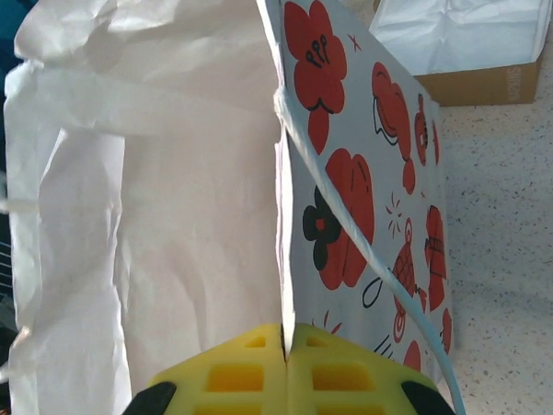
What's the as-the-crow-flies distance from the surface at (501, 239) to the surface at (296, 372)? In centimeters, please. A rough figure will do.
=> Roughly 34 cm
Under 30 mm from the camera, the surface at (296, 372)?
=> No
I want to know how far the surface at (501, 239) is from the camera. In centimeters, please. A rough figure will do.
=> Roughly 34 cm
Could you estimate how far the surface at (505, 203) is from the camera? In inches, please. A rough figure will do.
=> Roughly 14 in
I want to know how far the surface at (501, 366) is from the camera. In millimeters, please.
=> Roughly 293 mm
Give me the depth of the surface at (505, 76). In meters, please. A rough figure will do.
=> Roughly 0.37 m
